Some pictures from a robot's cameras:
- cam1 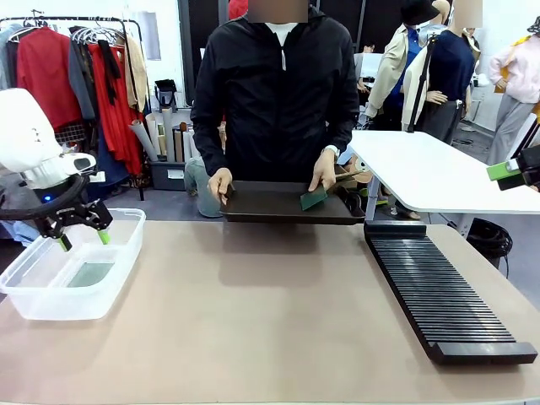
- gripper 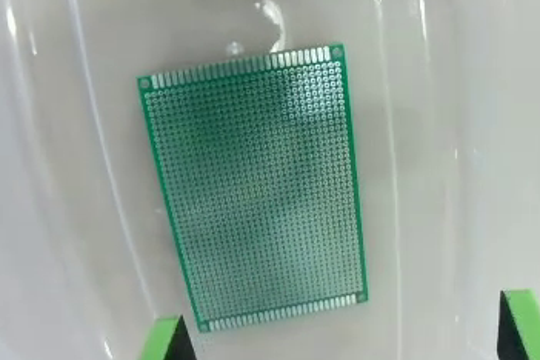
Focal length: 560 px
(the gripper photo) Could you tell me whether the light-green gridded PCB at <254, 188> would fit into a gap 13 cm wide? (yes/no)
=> yes
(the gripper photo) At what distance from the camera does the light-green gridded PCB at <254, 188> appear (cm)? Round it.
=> 23
